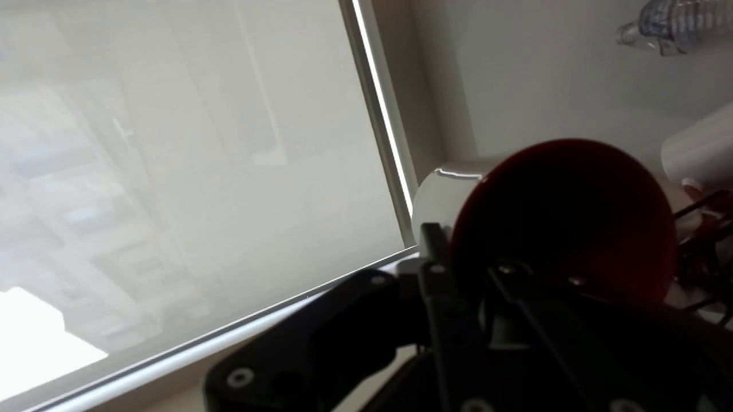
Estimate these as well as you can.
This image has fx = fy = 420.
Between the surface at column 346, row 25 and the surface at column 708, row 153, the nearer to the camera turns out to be the surface at column 708, row 153.
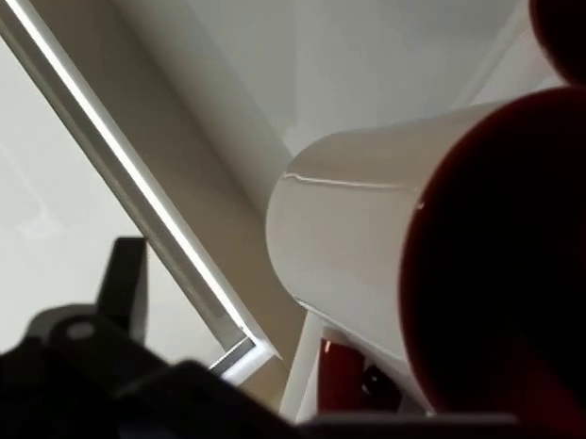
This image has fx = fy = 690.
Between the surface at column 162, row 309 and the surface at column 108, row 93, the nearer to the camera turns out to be the surface at column 108, row 93.
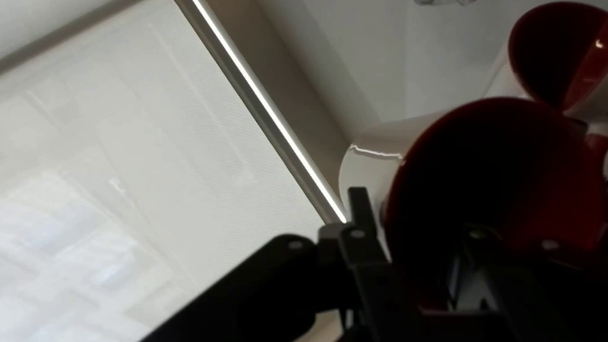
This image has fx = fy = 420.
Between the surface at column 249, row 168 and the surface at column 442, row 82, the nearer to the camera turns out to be the surface at column 442, row 82.
